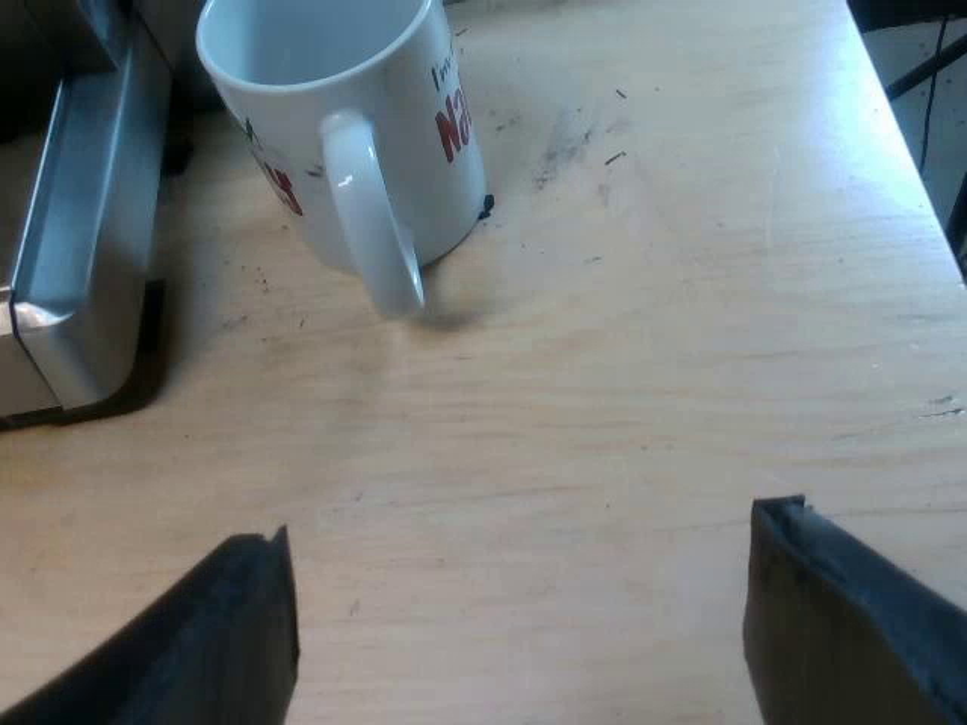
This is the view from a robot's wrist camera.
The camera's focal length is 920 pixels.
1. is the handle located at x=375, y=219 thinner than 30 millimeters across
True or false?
true
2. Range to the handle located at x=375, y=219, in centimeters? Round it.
Roughly 28 centimeters from the viewpoint.
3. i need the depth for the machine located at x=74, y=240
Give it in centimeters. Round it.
The camera is 33 centimeters from the machine located at x=74, y=240.
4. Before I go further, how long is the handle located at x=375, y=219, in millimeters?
I make the handle located at x=375, y=219 about 68 millimeters.
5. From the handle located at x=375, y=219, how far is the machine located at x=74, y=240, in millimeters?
approx 122 millimeters
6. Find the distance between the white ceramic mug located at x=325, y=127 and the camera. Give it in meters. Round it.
Somewhere near 0.30 meters.
